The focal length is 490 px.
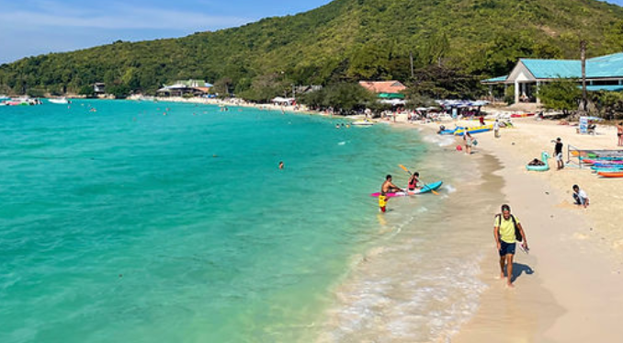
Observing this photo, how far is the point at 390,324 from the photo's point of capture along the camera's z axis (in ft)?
30.6

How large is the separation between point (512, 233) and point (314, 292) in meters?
4.38

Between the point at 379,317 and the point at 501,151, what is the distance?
82.9 ft

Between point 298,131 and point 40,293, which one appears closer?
point 40,293

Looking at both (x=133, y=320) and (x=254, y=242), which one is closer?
(x=133, y=320)

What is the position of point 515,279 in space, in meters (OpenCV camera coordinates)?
(4.52, 2.38, 11.06)

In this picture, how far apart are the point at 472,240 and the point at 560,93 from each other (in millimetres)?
36002

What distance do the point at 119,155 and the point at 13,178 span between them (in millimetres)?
10248

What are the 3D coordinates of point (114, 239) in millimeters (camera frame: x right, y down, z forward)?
(-6327, 2178, 15650)

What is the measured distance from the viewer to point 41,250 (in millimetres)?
14722

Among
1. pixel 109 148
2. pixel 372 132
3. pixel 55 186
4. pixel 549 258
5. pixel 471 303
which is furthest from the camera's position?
pixel 372 132

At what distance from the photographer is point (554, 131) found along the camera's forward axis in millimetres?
37214

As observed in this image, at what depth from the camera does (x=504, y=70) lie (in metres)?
76.9

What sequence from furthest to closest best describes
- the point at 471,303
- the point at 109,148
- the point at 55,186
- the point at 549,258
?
the point at 109,148 > the point at 55,186 > the point at 549,258 > the point at 471,303

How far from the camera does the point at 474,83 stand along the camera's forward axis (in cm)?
7387

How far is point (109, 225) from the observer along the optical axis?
56.8ft

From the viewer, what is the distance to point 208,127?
66.3 m

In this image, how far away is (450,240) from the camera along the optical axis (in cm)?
1410

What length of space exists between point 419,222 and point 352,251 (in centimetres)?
357

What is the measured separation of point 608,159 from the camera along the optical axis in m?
21.8

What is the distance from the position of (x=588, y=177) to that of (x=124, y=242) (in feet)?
59.5

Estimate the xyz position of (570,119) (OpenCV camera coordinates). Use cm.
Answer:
(2295, -467, 4394)

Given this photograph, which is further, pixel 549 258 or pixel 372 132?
pixel 372 132
